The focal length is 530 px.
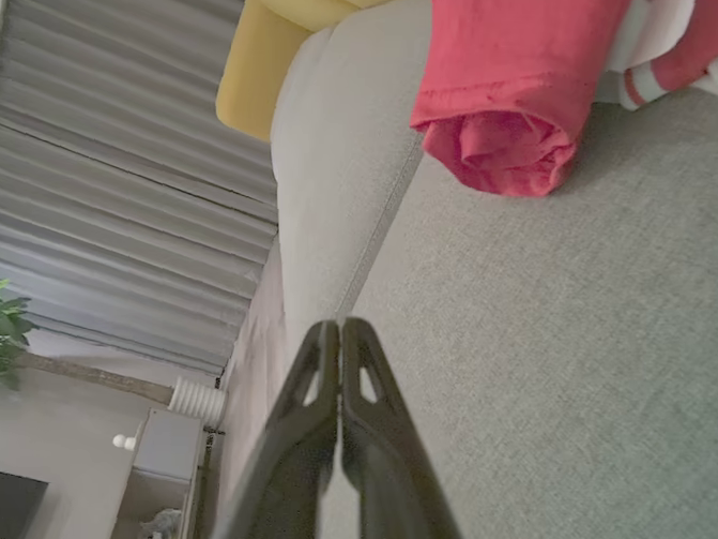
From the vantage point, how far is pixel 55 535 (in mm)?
2435

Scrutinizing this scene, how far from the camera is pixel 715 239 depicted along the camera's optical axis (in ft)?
0.495

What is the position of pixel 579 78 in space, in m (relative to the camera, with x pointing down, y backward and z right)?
(-0.060, -0.170, 0.069)

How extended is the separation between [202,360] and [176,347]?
234 mm

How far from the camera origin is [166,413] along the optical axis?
3092 mm

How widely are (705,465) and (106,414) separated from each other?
366.9cm

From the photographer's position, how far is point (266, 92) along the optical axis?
2692 millimetres

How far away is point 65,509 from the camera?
2.578 meters

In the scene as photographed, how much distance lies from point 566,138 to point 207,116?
3616 mm

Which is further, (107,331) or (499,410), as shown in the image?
(107,331)

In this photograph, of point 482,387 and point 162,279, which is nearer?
point 482,387

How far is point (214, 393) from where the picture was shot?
3.509 m

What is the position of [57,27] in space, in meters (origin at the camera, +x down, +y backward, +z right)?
(-1.478, -3.164, -1.840)

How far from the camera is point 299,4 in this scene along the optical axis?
72.79 inches

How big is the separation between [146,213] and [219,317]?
0.952 metres

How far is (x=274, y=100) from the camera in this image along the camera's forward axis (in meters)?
2.718

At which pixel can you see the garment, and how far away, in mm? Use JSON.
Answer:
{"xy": [549, 4], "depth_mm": 181}
